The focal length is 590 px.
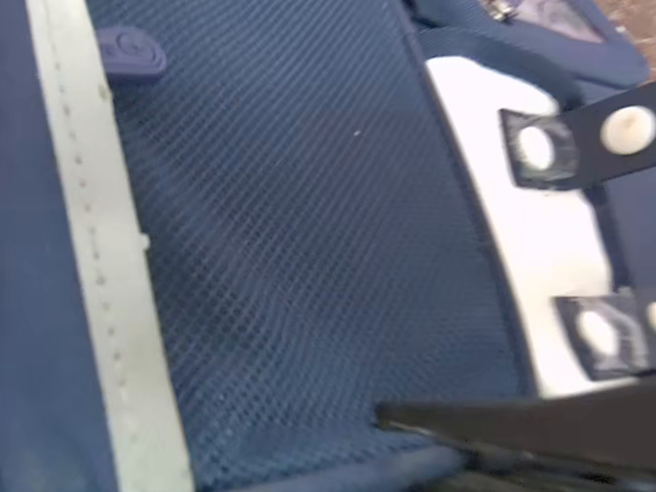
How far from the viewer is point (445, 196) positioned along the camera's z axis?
166mm

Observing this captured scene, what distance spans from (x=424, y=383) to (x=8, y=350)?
85 mm

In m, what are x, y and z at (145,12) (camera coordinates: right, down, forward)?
(-0.042, -0.049, 0.136)

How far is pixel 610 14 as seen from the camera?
1.762ft

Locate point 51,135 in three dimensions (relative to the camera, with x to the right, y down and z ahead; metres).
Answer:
(-0.043, -0.016, 0.090)

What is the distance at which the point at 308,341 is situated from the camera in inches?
4.51

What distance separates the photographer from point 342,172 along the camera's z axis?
0.480 ft

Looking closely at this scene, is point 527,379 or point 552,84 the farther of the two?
point 552,84

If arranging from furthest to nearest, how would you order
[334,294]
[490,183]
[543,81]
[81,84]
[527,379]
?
[543,81] → [490,183] → [527,379] → [334,294] → [81,84]

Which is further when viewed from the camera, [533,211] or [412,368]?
[533,211]

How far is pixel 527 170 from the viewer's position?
0.667 feet

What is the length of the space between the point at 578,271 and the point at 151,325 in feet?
0.517

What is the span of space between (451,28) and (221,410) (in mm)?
165

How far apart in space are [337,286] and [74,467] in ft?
0.229

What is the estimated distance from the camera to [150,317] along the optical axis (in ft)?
0.265

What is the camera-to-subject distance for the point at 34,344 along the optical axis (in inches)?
2.90

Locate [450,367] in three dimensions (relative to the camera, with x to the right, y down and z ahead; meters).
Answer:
(0.027, 0.026, 0.136)

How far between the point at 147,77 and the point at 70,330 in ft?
0.215

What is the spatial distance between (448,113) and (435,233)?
0.170ft

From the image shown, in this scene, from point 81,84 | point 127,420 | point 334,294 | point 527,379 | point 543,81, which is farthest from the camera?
point 543,81

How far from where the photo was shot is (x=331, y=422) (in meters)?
0.103

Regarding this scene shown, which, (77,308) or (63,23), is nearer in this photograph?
(77,308)

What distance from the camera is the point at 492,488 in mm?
93
